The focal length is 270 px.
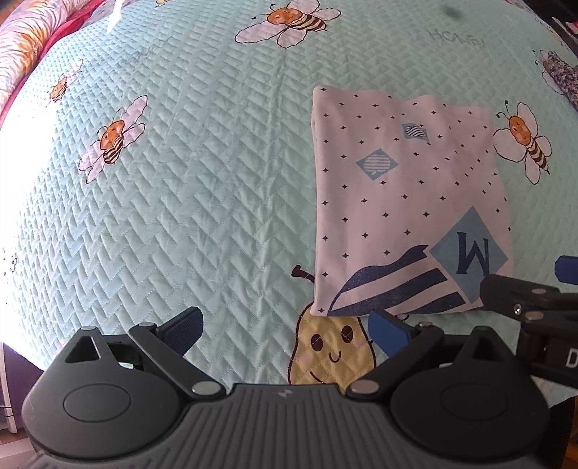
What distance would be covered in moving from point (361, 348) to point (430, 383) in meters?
0.16

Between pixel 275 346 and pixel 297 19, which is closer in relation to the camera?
pixel 275 346

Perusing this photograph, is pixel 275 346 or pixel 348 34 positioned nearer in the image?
pixel 275 346

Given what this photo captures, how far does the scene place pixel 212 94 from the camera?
0.30 meters

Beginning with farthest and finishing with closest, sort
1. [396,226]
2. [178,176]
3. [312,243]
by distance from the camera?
[178,176]
[312,243]
[396,226]

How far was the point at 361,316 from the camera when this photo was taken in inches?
8.56

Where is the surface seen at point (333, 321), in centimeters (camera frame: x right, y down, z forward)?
(4.2, 6.5, 21.8)

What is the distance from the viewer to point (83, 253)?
10.68 inches

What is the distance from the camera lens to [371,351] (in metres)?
0.21

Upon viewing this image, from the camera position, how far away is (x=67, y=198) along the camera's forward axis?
0.987 feet

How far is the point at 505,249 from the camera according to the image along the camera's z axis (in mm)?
193

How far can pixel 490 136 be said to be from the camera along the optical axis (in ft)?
0.71

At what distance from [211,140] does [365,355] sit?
26.9cm

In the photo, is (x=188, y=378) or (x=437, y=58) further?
(x=437, y=58)

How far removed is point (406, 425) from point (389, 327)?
0.07m

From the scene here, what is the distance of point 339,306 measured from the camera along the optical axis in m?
0.21

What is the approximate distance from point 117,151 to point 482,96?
0.51m

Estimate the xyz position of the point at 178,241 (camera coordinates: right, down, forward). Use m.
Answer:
(-0.105, -0.003, 0.254)

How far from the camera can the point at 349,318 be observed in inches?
8.57

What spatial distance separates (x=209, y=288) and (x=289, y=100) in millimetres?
223

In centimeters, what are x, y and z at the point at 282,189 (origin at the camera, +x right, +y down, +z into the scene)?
(-0.2, -5.2, 25.3)

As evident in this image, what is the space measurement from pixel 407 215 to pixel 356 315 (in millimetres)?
92

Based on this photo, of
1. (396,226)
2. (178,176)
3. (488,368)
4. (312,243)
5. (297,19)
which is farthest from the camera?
(297,19)
